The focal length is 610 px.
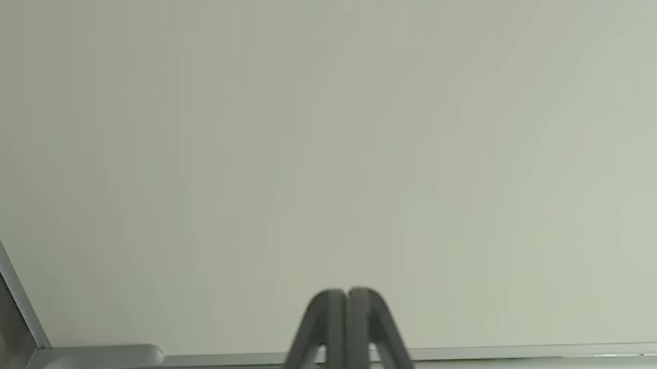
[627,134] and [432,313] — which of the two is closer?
[627,134]

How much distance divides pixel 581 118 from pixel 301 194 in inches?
13.16

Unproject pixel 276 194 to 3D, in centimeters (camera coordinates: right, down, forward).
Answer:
(-6.1, 1.3, 75.1)

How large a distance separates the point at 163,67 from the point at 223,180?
14.5cm

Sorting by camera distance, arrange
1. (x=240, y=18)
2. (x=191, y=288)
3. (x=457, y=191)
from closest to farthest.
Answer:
(x=240, y=18), (x=457, y=191), (x=191, y=288)

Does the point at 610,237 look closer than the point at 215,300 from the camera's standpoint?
Yes

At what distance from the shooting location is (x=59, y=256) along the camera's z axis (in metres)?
0.813

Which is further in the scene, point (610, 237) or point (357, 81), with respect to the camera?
point (610, 237)

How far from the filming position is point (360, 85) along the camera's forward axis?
0.676m

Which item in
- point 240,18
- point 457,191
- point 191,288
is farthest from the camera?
point 191,288

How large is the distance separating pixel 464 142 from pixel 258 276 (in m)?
0.323

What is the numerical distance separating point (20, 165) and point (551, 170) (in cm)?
62.8

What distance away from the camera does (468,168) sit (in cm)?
72.2

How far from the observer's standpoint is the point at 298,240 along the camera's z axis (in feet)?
2.566

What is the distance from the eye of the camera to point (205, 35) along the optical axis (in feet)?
2.156

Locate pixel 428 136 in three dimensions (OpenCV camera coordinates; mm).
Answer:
(115, -55, 702)

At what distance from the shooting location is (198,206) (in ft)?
2.501

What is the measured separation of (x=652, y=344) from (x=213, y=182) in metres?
0.669

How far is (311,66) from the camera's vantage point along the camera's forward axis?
2.193ft

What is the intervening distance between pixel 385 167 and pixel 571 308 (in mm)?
350

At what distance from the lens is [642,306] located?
81.5 cm

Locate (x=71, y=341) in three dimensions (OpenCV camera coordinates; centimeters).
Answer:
(-37.8, 23.1, 89.5)

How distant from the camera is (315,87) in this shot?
68.0cm
